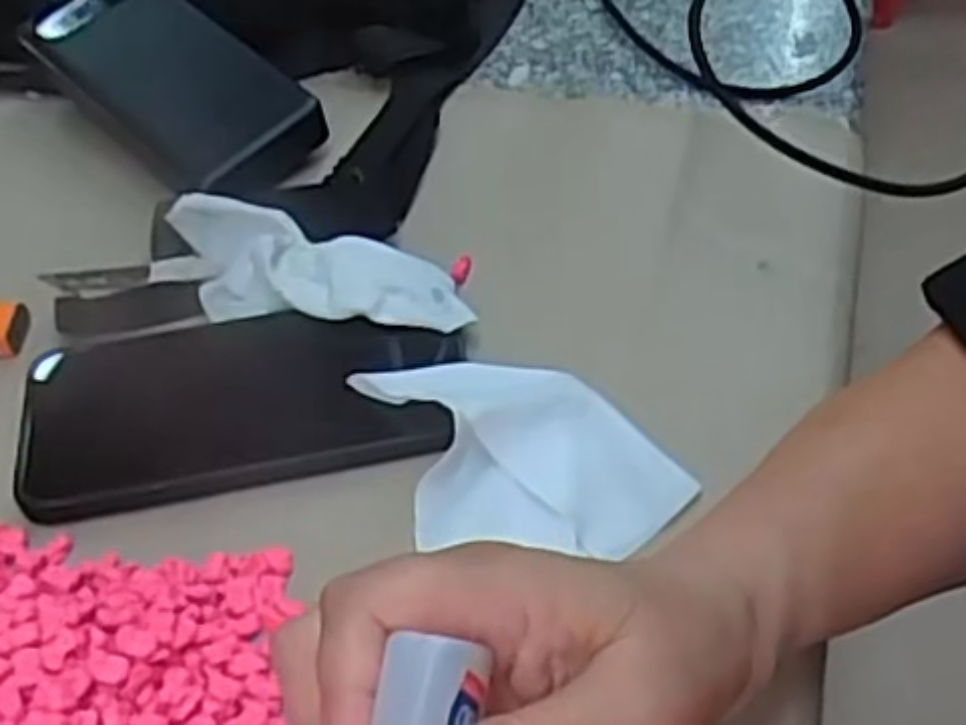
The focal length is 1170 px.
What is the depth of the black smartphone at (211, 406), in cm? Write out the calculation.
Edge pixels: (18, 443), (464, 357)
Actual span across the view ≈ 16.9 cm
Span in the image = √((464 − 18)² + (443 − 357)²) = 454 px
Depth = focal length × actual span ÷ span in the image = 1170 × 16.9 ÷ 454 = 43.6 cm
